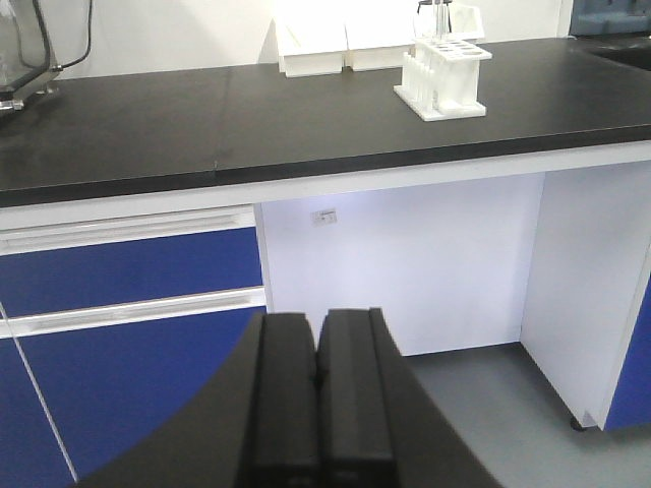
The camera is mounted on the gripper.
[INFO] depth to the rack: 802 millimetres.
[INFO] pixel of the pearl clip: Not in this picture.
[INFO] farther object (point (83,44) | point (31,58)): Point (83,44).
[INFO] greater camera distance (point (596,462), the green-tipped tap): Not in the image.
